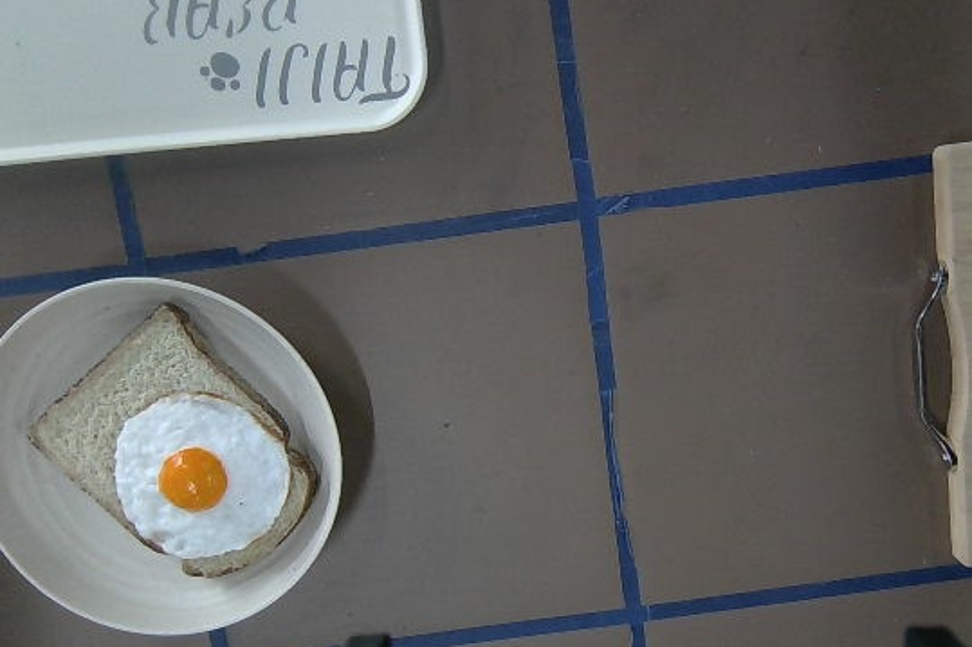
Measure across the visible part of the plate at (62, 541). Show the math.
Real span: about 19.8 cm
Opposite edges: (171, 282), (171, 633)
Span in pixels = 633 - 282 = 351 px
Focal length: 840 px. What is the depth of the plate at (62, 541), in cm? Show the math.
Distance from the camera = focal length * real span / span in pixels = 840 * 19.8 / 351 = 47.4 cm
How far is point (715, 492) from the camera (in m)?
0.482
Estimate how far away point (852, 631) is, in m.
0.499
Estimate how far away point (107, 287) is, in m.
0.430
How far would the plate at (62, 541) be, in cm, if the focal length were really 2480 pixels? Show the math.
Distance from the camera = focal length * real span / span in pixels = 2480 * 19.8 / 351 = 139.9 cm
